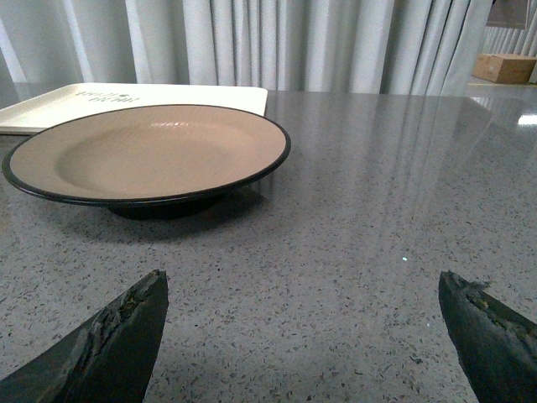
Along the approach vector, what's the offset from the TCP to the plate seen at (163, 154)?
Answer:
9.2 inches.
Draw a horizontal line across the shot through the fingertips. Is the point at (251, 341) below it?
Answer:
Yes.
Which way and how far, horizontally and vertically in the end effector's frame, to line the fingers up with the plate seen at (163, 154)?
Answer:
Left: 4.4 inches, down: 2.0 inches.
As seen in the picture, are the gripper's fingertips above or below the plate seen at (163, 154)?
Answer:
Below.
